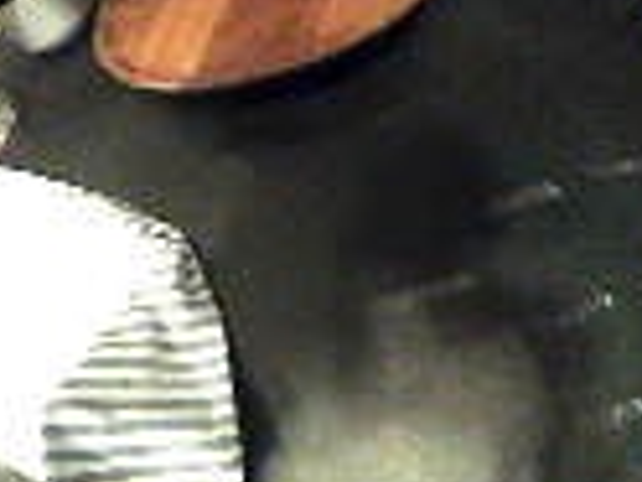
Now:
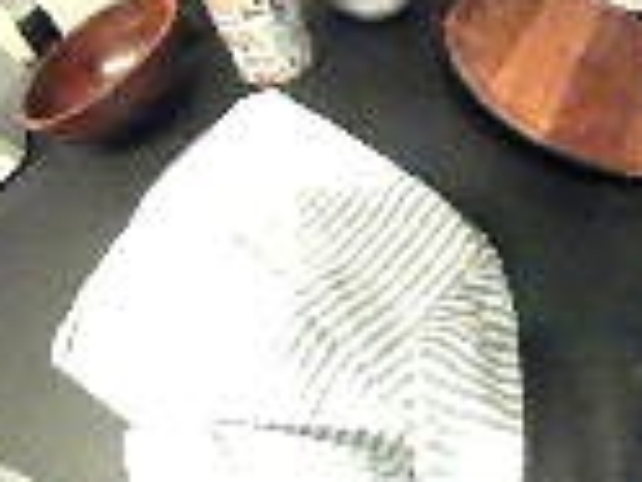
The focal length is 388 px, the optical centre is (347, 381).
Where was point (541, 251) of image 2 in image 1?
[240, 207]
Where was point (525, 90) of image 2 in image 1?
[174, 41]
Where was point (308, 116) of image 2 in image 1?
[13, 178]
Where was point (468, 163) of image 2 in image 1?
[163, 144]
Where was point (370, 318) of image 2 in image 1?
[76, 367]
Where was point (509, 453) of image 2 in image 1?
[225, 474]
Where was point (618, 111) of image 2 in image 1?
out of view
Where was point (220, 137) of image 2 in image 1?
out of view
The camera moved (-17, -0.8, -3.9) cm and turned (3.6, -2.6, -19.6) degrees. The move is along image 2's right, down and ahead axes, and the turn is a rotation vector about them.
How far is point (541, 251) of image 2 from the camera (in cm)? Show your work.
Same point in image 1: (240, 207)
Lens distortion: too large to triangulate
Depth by eye ≈ 27.5 cm
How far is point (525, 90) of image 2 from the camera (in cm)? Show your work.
Same point in image 1: (174, 41)
Lens distortion: too large to triangulate
Depth by eye ≈ 25.2 cm
